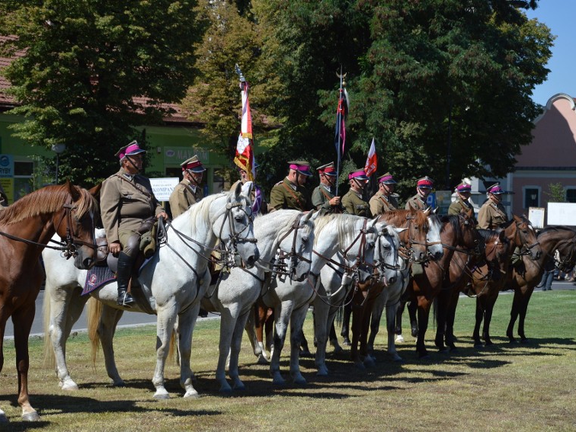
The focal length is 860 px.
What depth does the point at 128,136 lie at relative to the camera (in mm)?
31146

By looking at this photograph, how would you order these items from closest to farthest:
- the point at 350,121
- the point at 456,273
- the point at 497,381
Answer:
the point at 497,381 → the point at 456,273 → the point at 350,121

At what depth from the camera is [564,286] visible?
37084mm

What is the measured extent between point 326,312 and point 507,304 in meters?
15.6

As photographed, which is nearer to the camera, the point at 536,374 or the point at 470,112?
the point at 536,374

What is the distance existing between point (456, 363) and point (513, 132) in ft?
103

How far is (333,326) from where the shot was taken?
50.0 feet

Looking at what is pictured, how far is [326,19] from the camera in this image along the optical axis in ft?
128

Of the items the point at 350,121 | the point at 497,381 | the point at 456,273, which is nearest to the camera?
the point at 497,381

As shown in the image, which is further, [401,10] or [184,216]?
[401,10]

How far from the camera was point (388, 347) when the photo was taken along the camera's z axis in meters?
14.7

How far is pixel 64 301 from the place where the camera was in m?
11.2

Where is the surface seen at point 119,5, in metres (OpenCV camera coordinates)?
(-5.96, -7.43, 30.38)

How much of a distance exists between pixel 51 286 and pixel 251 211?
2.97 metres

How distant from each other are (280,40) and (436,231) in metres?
28.6

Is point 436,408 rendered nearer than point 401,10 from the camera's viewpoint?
Yes

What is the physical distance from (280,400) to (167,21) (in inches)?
910

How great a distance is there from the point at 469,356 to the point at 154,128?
92.8ft

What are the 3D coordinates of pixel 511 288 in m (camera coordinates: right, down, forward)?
(4.82, 1.56, 18.57)

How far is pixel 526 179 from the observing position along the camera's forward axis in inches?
2804

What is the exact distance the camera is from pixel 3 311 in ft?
29.0

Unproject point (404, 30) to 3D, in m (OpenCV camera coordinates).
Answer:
(5.18, -8.23, 38.13)

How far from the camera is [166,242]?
406 inches
